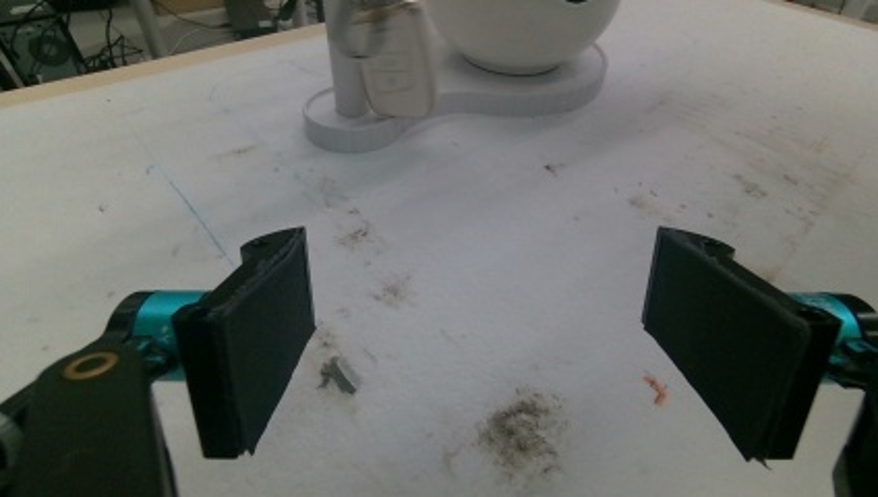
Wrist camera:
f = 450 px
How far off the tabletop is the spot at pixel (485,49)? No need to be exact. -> 4 centimeters
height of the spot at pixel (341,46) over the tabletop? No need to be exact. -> 5 centimeters
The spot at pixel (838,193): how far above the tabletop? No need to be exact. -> 0 centimeters
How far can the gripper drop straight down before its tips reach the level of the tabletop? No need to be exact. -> 6 centimeters
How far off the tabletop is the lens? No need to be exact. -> 15 centimeters
